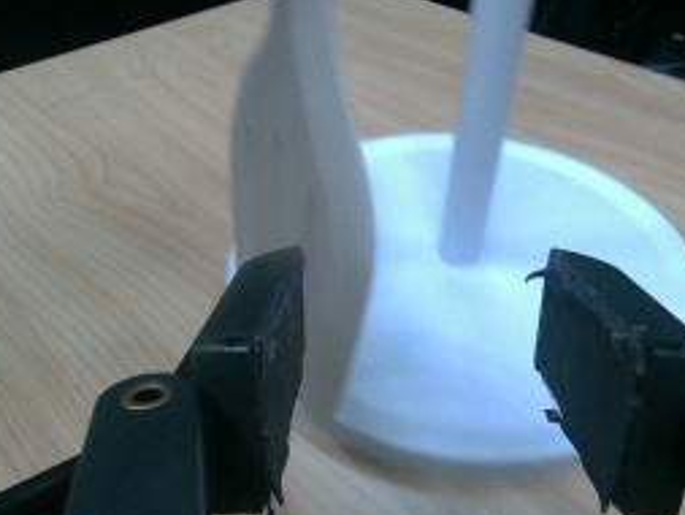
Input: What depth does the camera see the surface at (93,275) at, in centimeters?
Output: 28.0 centimeters
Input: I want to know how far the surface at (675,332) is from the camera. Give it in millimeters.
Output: 73 millimeters
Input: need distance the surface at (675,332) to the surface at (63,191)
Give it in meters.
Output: 0.332 meters
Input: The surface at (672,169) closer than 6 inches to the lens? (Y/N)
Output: N
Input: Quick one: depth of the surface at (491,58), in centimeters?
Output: 19.8 centimeters
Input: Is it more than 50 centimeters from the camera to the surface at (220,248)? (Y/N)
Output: N
